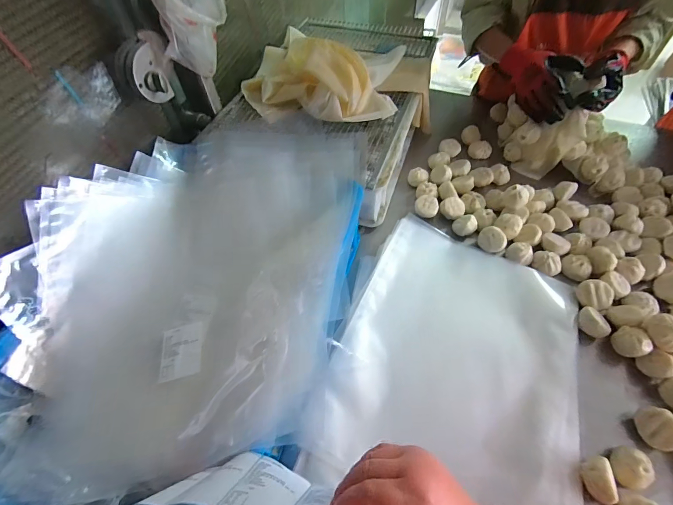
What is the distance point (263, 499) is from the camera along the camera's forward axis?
0.992ft

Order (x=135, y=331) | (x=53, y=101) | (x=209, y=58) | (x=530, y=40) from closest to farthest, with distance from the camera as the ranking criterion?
(x=135, y=331), (x=53, y=101), (x=209, y=58), (x=530, y=40)

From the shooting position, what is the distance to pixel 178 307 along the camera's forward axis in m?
0.537

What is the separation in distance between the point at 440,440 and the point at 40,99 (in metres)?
0.823

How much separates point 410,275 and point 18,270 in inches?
24.05

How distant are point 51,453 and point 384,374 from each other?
454mm

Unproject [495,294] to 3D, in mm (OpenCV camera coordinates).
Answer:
(283, 75, 601)

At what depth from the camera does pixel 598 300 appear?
0.587 metres

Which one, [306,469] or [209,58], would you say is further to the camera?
[209,58]

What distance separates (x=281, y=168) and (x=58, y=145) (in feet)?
1.261

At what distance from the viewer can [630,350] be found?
532 mm

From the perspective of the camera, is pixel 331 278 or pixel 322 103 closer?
pixel 331 278

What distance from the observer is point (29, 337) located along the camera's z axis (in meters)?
0.487

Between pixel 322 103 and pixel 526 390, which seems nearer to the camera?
pixel 526 390

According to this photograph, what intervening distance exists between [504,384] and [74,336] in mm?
659

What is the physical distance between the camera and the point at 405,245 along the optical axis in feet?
2.166

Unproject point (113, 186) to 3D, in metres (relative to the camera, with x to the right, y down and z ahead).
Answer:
(-0.387, -0.115, 0.585)

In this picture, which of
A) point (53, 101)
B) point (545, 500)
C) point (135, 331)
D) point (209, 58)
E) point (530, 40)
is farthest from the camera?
point (530, 40)

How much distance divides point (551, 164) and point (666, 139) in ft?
1.261

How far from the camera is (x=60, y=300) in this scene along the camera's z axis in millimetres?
519

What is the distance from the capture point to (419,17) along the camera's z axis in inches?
93.42

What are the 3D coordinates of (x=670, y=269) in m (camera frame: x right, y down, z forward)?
(0.599, 0.030, 0.605)

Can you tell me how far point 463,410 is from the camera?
50.5 cm
